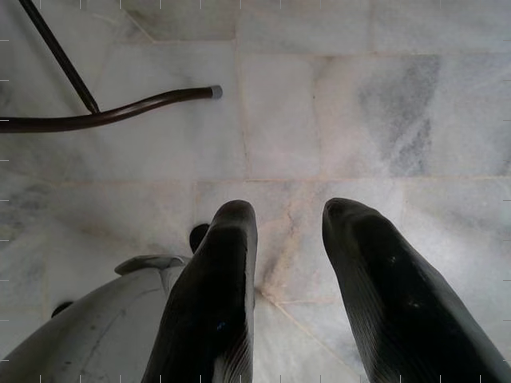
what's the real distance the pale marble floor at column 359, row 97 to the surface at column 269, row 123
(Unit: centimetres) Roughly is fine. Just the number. 20
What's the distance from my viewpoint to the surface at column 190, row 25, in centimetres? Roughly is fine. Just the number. 71
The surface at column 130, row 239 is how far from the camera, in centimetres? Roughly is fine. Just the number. 68
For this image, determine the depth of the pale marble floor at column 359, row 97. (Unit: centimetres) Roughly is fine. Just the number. 68
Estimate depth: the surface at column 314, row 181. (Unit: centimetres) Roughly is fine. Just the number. 67
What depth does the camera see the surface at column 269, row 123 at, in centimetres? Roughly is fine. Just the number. 68
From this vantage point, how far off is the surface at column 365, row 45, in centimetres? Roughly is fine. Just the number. 69
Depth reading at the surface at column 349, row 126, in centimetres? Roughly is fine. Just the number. 67
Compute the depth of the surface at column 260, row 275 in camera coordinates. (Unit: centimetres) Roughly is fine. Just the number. 66
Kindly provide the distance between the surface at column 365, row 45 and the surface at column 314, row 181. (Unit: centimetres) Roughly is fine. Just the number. 32
